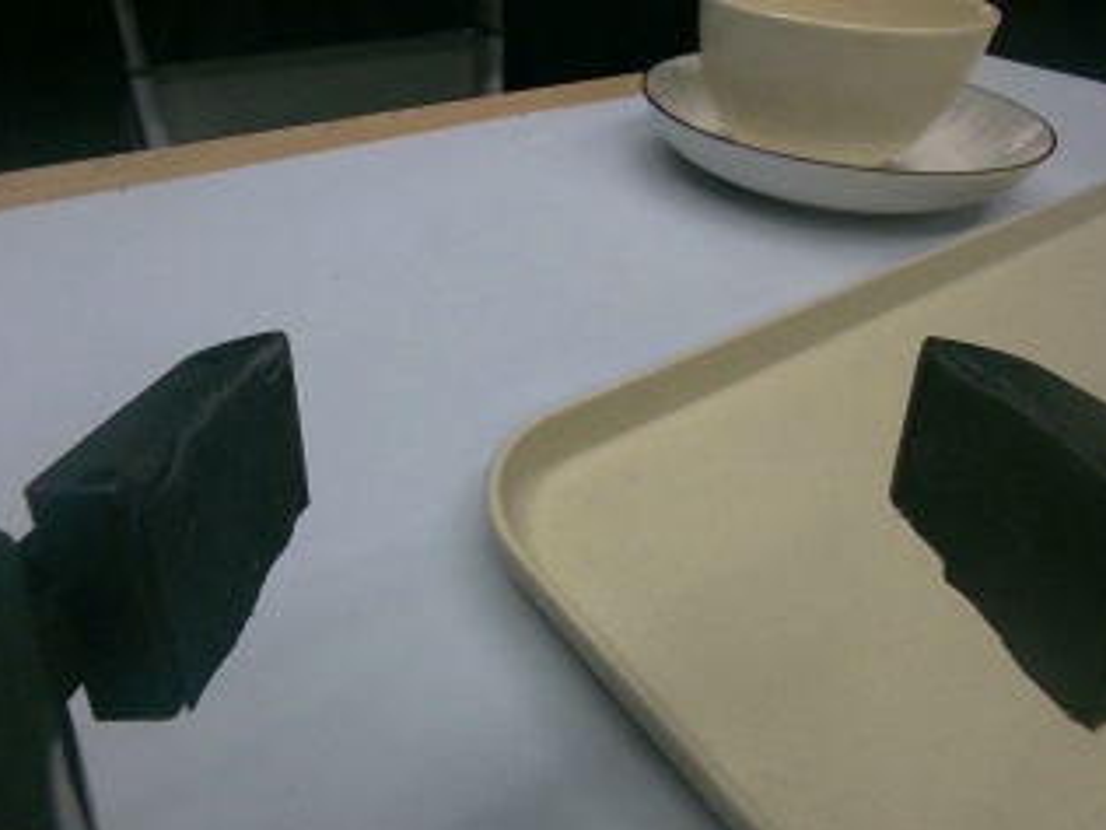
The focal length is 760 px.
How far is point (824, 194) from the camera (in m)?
0.292
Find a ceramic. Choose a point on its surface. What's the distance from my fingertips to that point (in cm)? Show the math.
Where the fingertips would meet: pixel (583, 387), depth ≈ 10.8 cm
Ceramic: pixel (834, 75), depth ≈ 28.6 cm
Ahead = object depth − fingertip depth = 28.6 − 10.8 = 17.8 cm
Right of the fingertips ≈ 10.3 cm
Down from the fingertips ≈ -12.6 cm
Distance = √(ahead² + right² + down²) = √(17.8² + 10.3² + (-12.6)²) = 24.1 cm
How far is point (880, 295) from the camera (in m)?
0.250
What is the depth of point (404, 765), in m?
0.130
